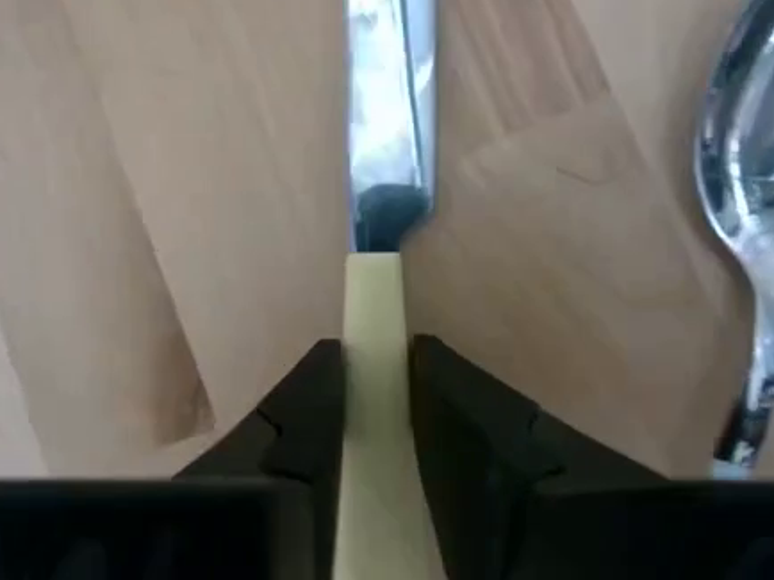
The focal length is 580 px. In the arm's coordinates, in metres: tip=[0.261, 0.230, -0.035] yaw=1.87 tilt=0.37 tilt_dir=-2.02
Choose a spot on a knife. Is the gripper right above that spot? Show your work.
Knife: at (382, 541)
Going straight down, the gripper lands at: (374, 358)
Gap right in the image: about 0.006 m
Gap up in the image: about -0.022 m
Image right, in the arm's axes = (cos(yaw), sin(yaw)) = (cos(1.87), sin(1.87)) = (-0.295, 0.956)
Image up, in the arm's axes = (-sin(yaw), cos(yaw)) = (-0.956, -0.295)
Move = gap right * image right + gap up * image up = 0.006 * (-0.295, 0.956) + (-0.022) * (-0.956, -0.295) = (0.019, 0.012) m
Goal = tip + move = (0.261, 0.230) + (0.019, 0.012) = (0.280, 0.242) m
Length of the move = sqrt(0.019^2 + 0.012^2) = 0.022 m
Lined up (within 0.02 m)? 0.022 >= 0.02, so no
